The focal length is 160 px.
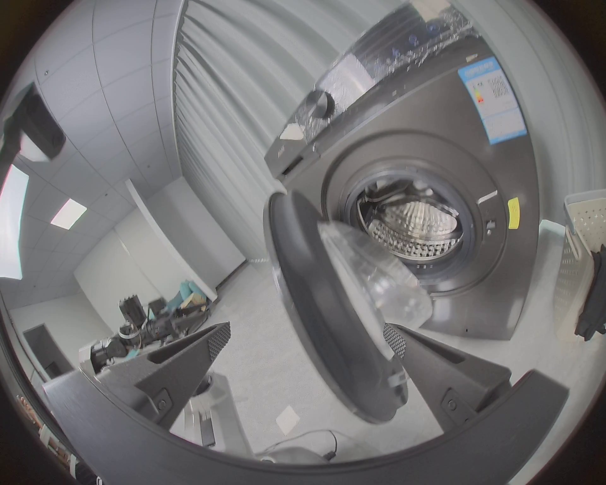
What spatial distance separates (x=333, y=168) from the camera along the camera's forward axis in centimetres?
36.0

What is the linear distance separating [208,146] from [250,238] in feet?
5.225

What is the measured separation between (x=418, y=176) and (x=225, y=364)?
5.315ft

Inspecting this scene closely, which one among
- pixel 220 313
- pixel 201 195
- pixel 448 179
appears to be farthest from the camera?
pixel 201 195

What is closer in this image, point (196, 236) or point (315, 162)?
point (315, 162)

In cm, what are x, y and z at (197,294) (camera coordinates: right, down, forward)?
(-187.8, 92.8, 252.6)

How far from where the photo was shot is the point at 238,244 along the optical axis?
358.2 centimetres

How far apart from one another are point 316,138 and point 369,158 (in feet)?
0.398

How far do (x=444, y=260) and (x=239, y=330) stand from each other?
1.706 meters

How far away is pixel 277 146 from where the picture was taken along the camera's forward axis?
0.418 m

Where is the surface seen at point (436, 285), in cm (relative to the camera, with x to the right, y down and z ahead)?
(34.0, 11.1, 33.9)

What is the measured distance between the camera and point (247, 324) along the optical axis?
144.7 cm

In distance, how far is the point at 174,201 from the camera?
10.138 feet

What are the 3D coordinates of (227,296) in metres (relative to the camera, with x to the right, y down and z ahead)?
(-1.340, 0.970, 2.683)

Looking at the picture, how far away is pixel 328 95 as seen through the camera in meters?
0.234

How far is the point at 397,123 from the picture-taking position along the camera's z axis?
205 millimetres

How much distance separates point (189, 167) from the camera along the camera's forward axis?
8.476 ft

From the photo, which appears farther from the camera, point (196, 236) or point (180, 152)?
point (196, 236)

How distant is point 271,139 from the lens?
1060mm

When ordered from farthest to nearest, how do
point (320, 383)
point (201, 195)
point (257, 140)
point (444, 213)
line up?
point (201, 195)
point (257, 140)
point (320, 383)
point (444, 213)

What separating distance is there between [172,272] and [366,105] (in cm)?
372.4

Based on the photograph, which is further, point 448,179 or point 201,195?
point 201,195

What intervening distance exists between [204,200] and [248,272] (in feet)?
6.075
